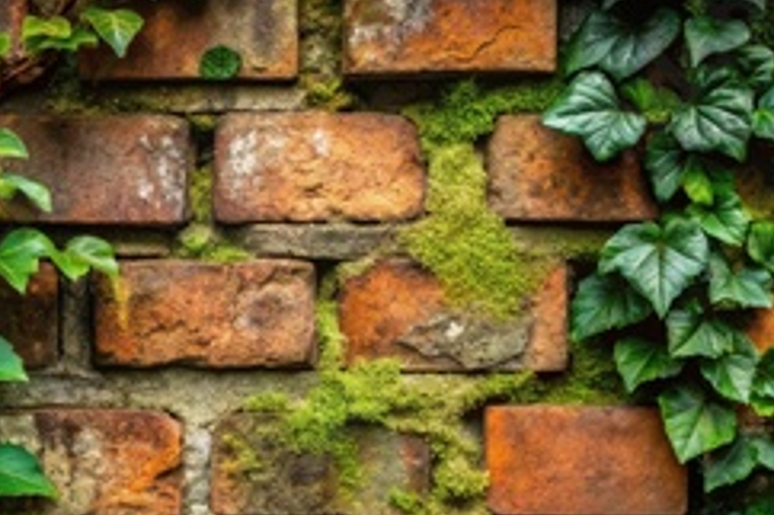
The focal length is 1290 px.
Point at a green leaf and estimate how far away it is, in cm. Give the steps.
Position in the image: (657, 257)
Opposite edges: (599, 260), (708, 257)
Apparent size = sqrt((708 - 599)^2 + (260 - 257)^2) = 109 px
Physical size: about 9.0 cm
Depth = focal length * physical size / apparent size = 1290 * 9.0 / 109 = 106.5 cm
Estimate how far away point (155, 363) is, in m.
1.102
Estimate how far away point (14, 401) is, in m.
1.117
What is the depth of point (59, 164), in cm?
110.2
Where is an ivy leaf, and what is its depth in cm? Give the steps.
Position in the image: (596, 116)
Opposite edges: (564, 97), (634, 142)
Apparent size = sqrt((634 - 564)^2 + (142 - 97)^2) = 83 px
Physical size: about 6.9 cm
Depth = focal length * physical size / apparent size = 1290 * 6.9 / 83 = 107.2 cm
